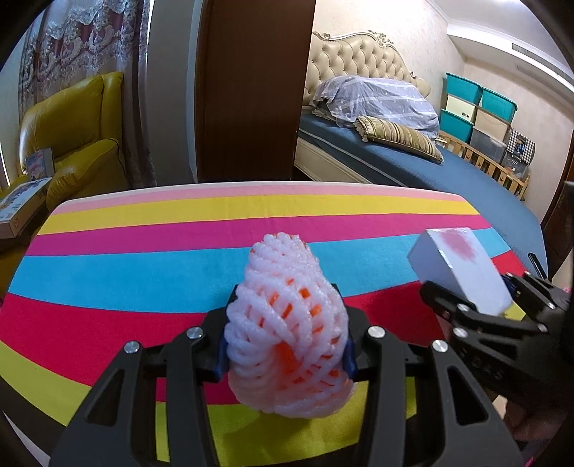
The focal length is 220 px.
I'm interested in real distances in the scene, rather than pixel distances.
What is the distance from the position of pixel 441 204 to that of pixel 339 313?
0.36m

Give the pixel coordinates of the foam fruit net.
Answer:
(287,323)

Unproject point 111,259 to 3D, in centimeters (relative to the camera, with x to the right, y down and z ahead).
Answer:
(-16.8, 2.3, 16.2)

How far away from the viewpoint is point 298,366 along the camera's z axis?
75 millimetres

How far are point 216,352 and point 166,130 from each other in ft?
4.56

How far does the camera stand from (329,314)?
0.08 metres

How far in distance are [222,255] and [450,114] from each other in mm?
3647

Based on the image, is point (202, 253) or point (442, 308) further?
point (202, 253)

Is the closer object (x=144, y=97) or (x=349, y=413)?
(x=349, y=413)

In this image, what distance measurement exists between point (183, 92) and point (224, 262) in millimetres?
1260

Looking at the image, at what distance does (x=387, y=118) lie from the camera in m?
1.32

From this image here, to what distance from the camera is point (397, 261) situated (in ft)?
0.67

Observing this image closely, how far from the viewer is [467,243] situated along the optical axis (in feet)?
0.46

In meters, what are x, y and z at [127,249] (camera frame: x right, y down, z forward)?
(-0.156, 0.013, 0.175)

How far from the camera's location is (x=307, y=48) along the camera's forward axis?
401mm

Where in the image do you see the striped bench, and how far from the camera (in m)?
(144, 266), 0.165 m

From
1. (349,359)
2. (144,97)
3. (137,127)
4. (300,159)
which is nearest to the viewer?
(349,359)

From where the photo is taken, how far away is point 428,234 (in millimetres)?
143

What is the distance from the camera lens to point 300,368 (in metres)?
0.07
